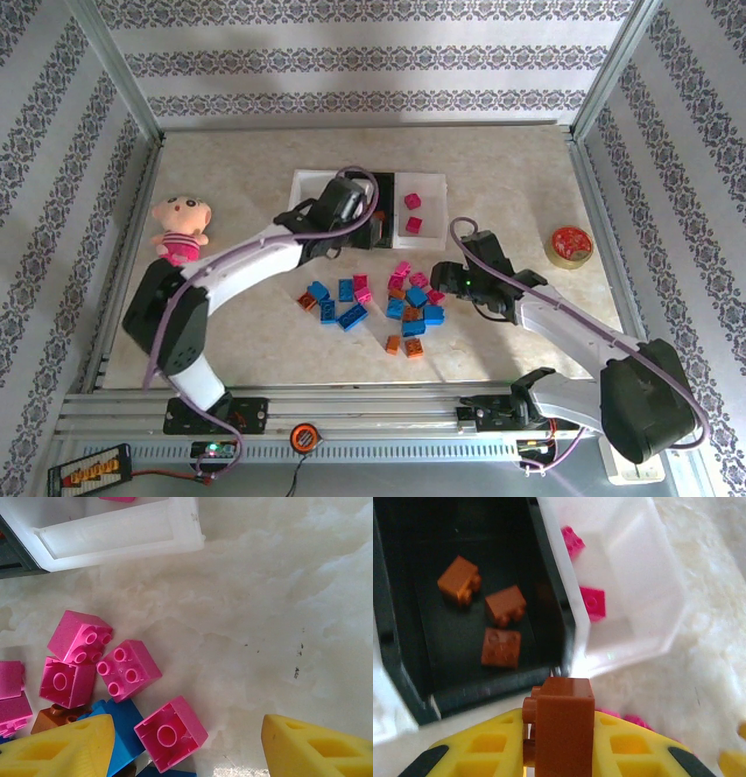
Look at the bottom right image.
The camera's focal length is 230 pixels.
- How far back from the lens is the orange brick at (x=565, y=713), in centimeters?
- 7.3 cm
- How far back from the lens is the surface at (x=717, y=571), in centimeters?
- 35.1 cm
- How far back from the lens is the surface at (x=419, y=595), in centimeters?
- 20.9 cm
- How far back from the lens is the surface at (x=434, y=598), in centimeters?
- 21.3 cm
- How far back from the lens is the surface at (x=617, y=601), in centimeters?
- 27.8 cm
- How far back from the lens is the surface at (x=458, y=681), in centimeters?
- 20.3 cm
